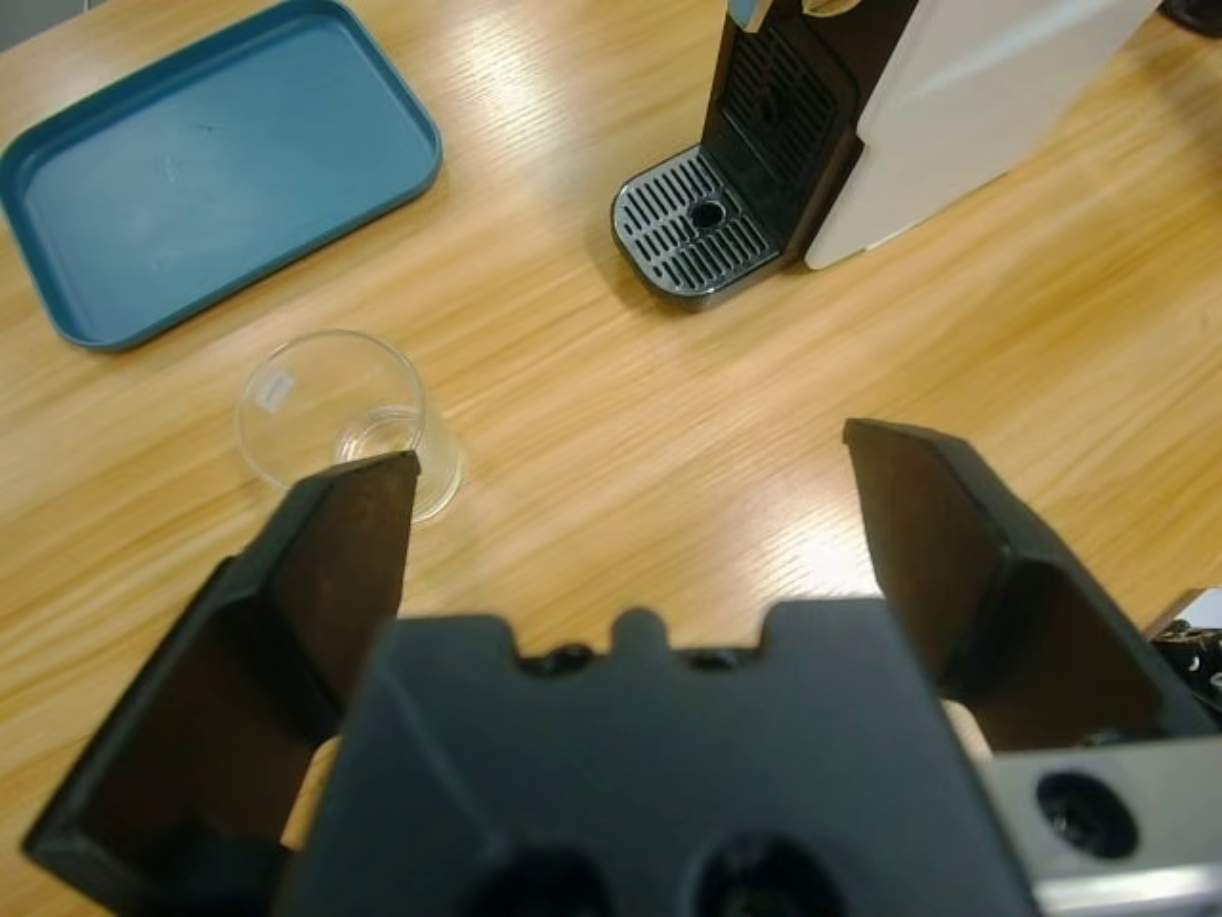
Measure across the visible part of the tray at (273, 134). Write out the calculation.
Physical size ≈ 24.1 cm
Opposite edges: (29, 264), (394, 71)
Size in the image = √((394 − 29)² + (264 − 71)²) = 413 px
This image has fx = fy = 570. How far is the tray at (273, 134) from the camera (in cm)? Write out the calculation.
Distance from the camera = focal length × physical size / size in the image = 570 × 24.1 / 413 = 33.3 cm
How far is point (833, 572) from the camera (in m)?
0.307
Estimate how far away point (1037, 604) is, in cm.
7.4
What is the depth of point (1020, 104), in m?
0.279
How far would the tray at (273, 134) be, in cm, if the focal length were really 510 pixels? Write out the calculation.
Distance from the camera = focal length × physical size / size in the image = 510 × 24.1 / 413 = 29.8 cm
